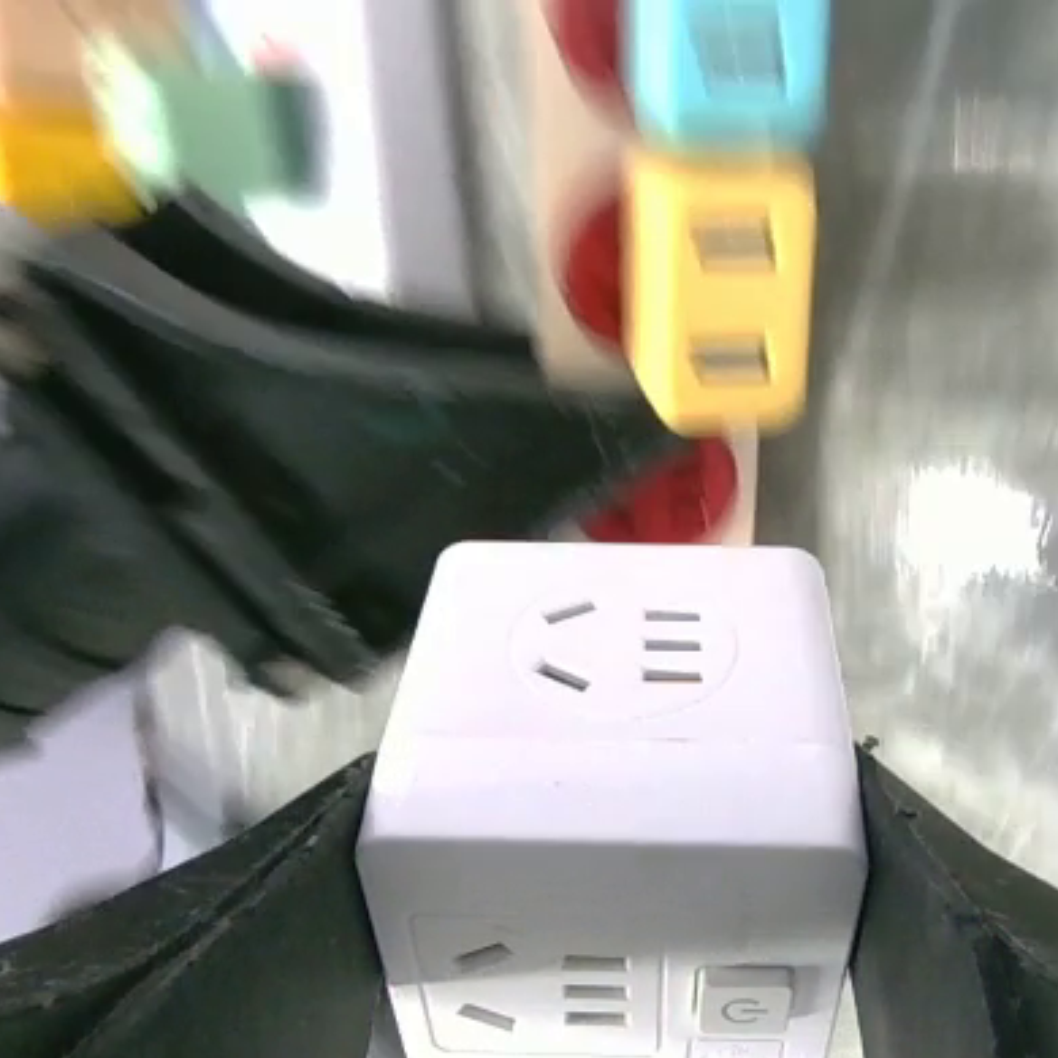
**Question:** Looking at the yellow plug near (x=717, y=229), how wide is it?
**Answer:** Just about 29 millimetres.

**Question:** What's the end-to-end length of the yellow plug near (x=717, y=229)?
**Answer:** Maybe 41 millimetres.

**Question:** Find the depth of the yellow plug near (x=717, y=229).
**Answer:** The camera is 154 millimetres from the yellow plug near (x=717, y=229).

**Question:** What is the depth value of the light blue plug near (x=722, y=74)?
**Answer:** It's about 146 millimetres away.

